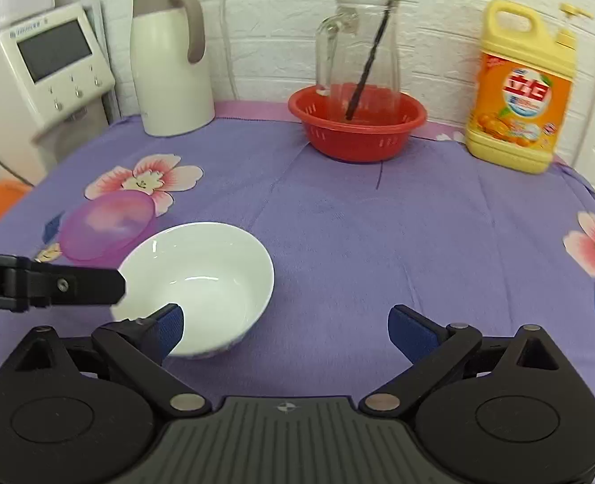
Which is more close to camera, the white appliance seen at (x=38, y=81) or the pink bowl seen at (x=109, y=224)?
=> pink bowl
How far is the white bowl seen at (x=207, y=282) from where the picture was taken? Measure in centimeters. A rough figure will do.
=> 25
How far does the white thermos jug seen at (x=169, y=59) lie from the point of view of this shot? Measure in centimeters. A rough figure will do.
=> 41
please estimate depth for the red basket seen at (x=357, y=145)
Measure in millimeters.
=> 372
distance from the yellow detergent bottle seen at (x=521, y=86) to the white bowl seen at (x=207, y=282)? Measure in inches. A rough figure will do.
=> 17
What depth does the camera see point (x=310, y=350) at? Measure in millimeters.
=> 220
